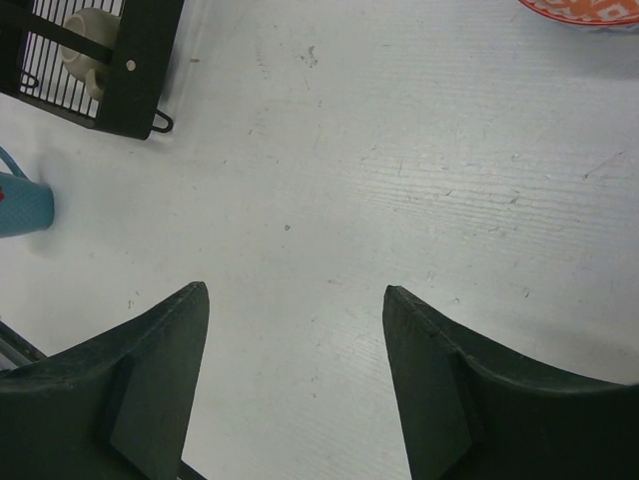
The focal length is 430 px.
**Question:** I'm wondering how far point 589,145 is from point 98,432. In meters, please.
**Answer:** Approx. 0.251 metres

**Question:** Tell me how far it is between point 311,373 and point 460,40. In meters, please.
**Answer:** Approx. 0.240 metres

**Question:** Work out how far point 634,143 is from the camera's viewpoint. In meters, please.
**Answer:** Approx. 0.219 metres

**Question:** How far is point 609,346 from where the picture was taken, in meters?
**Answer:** Approx. 0.221 metres

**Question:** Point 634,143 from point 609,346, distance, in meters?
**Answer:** Approx. 0.102 metres

